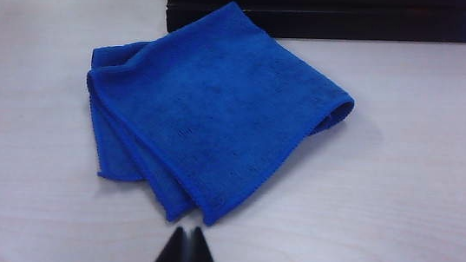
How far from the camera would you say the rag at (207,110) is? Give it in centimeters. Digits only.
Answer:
27.6
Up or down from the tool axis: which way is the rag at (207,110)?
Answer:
down
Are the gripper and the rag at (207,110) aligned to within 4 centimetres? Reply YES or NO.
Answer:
NO
